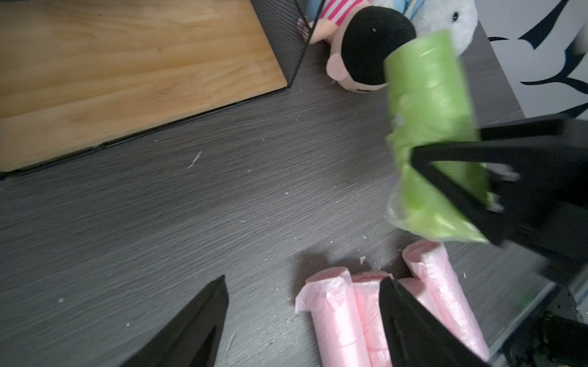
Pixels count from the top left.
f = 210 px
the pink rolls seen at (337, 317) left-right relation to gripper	Right
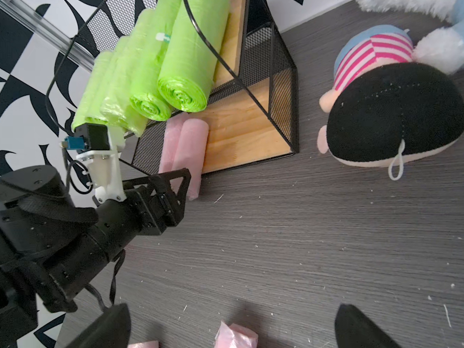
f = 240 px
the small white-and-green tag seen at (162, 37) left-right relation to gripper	Left
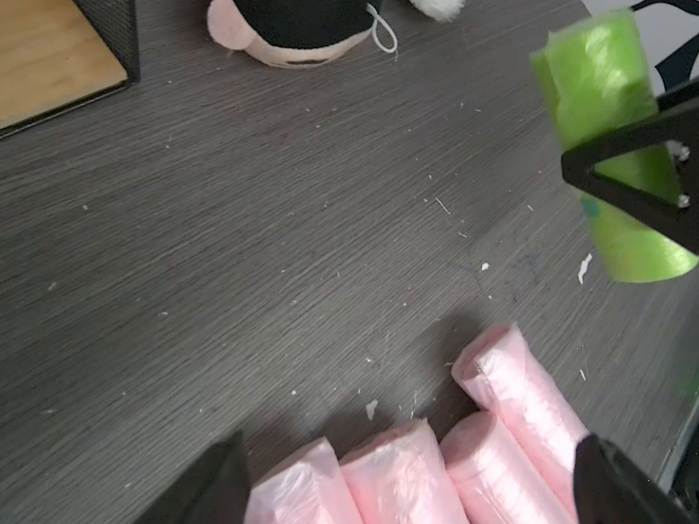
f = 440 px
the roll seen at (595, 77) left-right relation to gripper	Right
